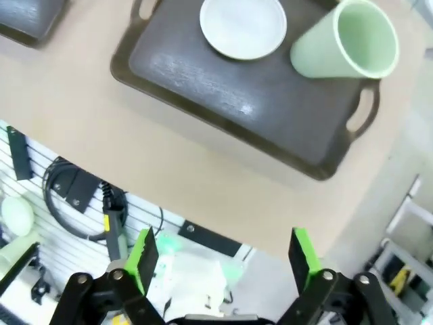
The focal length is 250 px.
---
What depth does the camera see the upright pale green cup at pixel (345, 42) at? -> 10.5 inches
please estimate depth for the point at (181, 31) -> 12.8 inches
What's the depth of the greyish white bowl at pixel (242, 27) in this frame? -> 11.2 inches
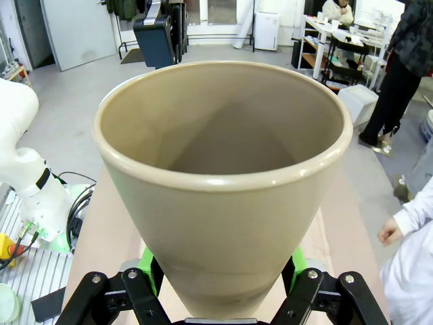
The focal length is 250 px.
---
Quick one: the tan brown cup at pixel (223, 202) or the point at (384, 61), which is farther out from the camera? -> The point at (384, 61)
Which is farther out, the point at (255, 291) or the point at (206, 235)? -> The point at (255, 291)
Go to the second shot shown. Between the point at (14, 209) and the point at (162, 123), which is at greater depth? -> The point at (14, 209)
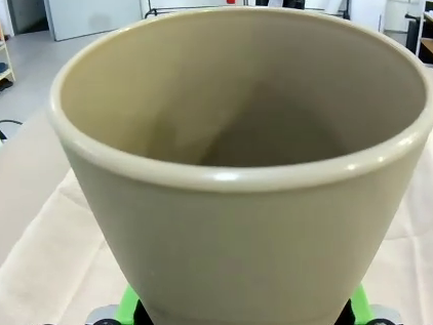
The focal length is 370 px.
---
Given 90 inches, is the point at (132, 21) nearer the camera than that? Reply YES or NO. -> NO
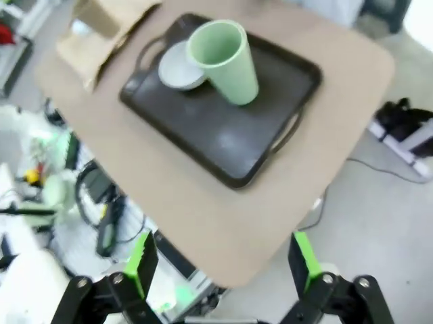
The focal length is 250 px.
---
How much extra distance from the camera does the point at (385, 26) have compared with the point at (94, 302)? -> 42.9 inches
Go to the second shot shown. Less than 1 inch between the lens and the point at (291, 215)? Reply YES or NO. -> NO
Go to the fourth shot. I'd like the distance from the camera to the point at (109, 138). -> 22.4 inches
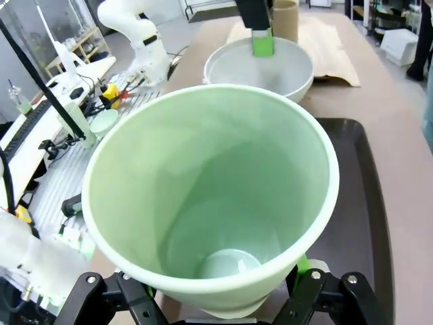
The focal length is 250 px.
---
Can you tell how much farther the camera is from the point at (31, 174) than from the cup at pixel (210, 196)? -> 21.5 inches
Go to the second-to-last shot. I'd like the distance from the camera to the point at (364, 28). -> 48.2 inches
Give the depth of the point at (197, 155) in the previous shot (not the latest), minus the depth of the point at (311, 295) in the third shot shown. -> 15.9 inches
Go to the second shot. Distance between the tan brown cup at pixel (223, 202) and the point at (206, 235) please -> 0.6 inches
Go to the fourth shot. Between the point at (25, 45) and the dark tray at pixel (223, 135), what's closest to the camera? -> The dark tray at pixel (223, 135)
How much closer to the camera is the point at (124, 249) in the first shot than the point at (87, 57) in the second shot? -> 110.9 inches
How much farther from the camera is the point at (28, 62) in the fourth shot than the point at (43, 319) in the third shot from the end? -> 95.3 inches
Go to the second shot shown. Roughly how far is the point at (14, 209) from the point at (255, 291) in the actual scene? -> 35.2 inches
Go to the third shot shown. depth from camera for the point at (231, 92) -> 4.7 inches
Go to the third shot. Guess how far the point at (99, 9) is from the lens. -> 147.7 inches
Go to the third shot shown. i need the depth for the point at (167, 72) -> 4.3 inches
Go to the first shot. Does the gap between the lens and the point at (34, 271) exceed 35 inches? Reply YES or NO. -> NO
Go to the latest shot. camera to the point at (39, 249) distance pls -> 15.0 inches
